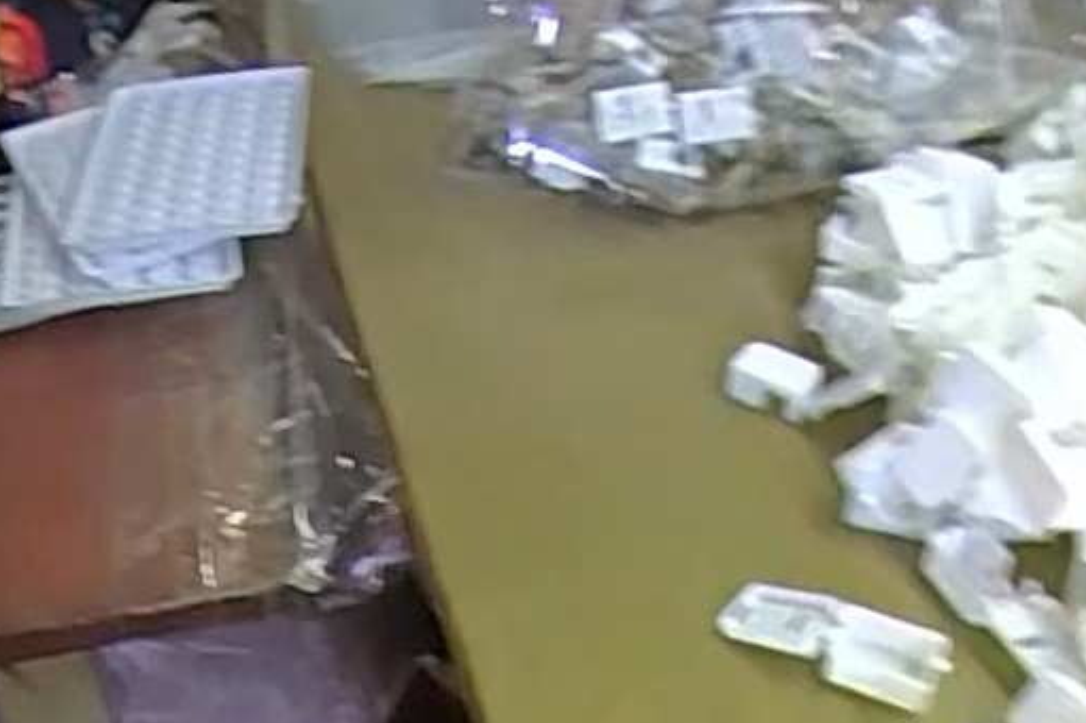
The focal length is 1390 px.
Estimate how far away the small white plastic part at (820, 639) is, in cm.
36.2
